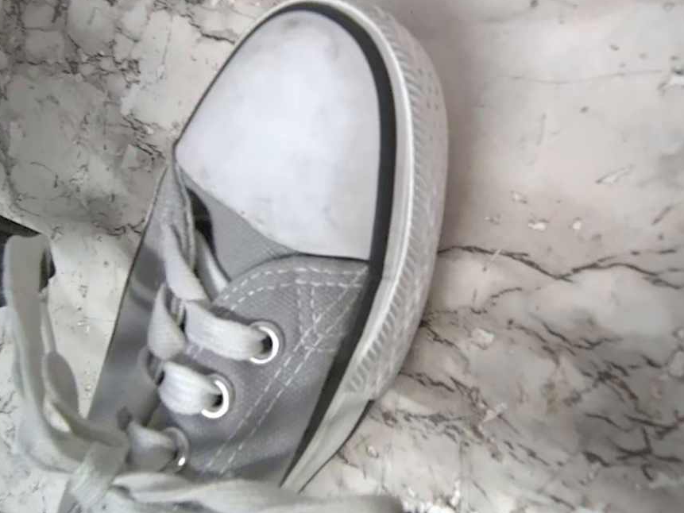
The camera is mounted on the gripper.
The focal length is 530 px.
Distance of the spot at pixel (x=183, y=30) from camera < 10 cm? no
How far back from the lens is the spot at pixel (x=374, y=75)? ~11.9 cm
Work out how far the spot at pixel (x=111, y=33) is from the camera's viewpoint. ~23.9 cm
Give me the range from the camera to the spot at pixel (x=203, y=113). ~14.5 cm
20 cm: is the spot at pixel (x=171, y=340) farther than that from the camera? no
